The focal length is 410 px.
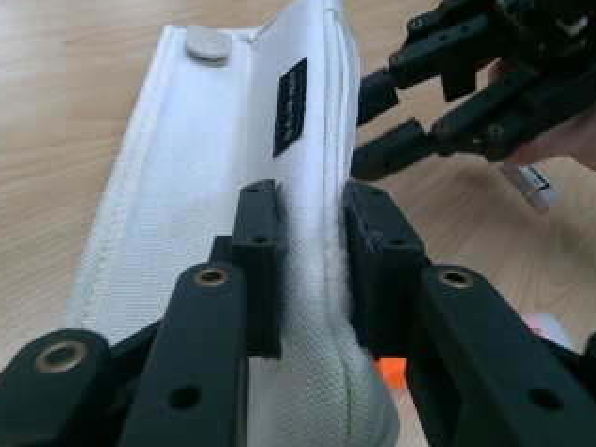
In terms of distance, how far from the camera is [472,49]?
207mm

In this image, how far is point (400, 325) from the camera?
3.42 inches

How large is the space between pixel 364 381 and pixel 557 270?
23.5cm

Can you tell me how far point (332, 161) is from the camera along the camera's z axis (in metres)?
0.125

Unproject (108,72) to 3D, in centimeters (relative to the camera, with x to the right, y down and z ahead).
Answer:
(-10.6, -8.4, 22.4)

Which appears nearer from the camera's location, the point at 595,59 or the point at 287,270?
the point at 287,270

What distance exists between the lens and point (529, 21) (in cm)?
18.4

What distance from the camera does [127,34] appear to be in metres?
0.247

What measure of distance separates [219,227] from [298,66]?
0.248 ft

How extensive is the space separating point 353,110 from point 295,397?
100 mm

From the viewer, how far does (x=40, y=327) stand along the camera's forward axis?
143 mm

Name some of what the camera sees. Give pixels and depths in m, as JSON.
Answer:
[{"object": "white pencil case", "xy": [215, 185], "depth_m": 0.191}]

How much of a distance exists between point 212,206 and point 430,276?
12.7cm

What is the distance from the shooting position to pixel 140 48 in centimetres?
24.4

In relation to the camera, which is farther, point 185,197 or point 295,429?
point 185,197

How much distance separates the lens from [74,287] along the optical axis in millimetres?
149

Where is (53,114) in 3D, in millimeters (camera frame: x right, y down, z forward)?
(-120, -54, 195)

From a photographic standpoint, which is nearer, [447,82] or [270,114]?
[270,114]
